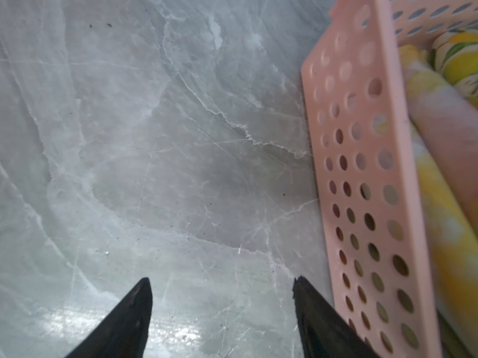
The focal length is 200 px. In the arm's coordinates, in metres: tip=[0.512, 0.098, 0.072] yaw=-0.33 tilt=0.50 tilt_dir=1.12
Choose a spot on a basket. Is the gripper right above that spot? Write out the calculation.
Basket: pixel (372, 214)
Going straight down, the gripper lands at: (219, 248)
Gap right in the picture ≈ 0.073 m
Gap up in the picture ≈ 0.033 m
Picture right, in the arm's axes = (cos(yaw), sin(yaw)) = (cos(-0.33), sin(-0.33)) = (0.946, -0.324)
Picture up, in the arm's axes = (-sin(yaw), cos(yaw)) = (0.324, 0.946)
Move = gap right × picture right + gap up × picture up = 0.073 × (0.946, -0.324) + 0.033 × (0.324, 0.946) = (0.080, 0.008) m
New position = tip + move = (0.512, 0.098) + (0.080, 0.008) = (0.592, 0.106) m
Distance to move = √(0.080² + 0.008²) = 0.080 m
Lined up (within 0.02 m)? 0.080 ≥ 0.02, so no
